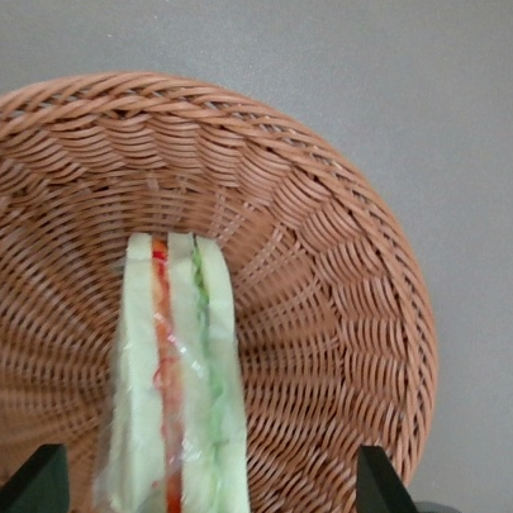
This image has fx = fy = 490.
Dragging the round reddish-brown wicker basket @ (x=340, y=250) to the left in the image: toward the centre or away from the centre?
toward the centre
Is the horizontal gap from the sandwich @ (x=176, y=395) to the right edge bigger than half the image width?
yes
